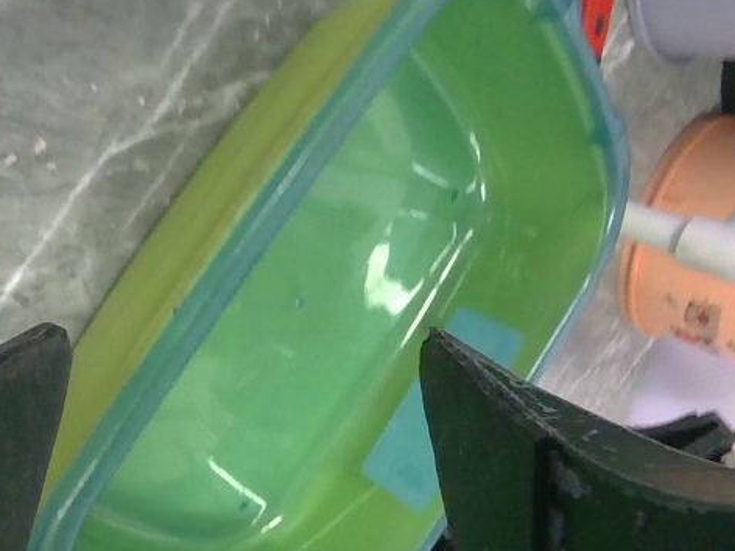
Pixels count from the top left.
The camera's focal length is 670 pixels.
- if the hand moves 0.23 m straight ahead, does it still fall short of the pale blue sticker
Reply YES or NO.
- NO
- Left of the end effector or right of it, where's the pale blue sticker?
- Right
